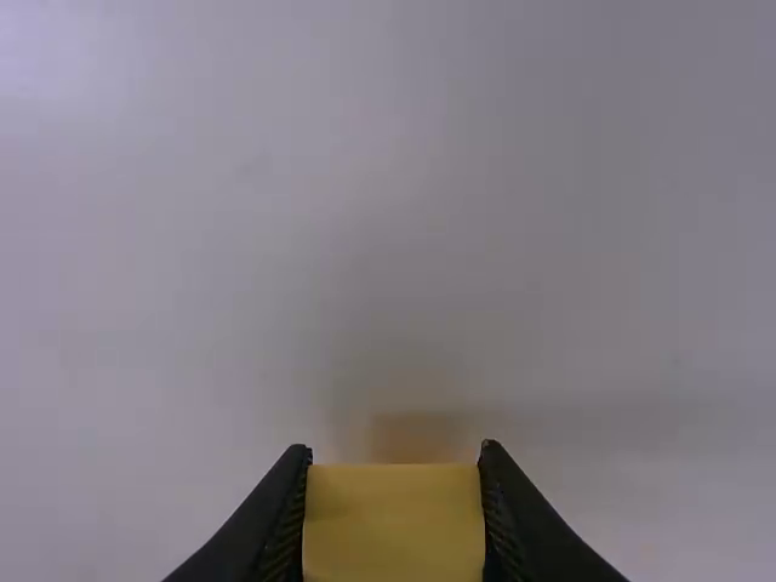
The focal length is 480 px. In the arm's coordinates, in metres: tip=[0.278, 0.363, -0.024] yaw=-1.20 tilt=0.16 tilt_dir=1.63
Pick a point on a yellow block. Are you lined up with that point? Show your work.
Yellow block: pixel (393, 520)
Where the gripper would land: (392, 470)
Offset right in the image ≈ 0.002 m
Offset up in the image ≈ -0.001 m
Image right, in the arm's axes = (cos(yaw), sin(yaw)) = (cos(-1.20), sin(-1.20)) = (0.362, -0.932)
Image up, in the arm's axes = (-sin(yaw), cos(yaw)) = (0.932, 0.362)
Move = offset right × image right + offset up × image up = 0.002 × (0.362, -0.932) + (-0.001) × (0.932, 0.362) = (0.000, -0.002) m
Target = tip + move = (0.278, 0.363) + (0.000, -0.002) = (0.278, 0.361) m
Distance to move = √(0.000² + (-0.002)²) = 0.002 m
Lined up (within 0.02 m)? 0.002 < 0.02, so yes
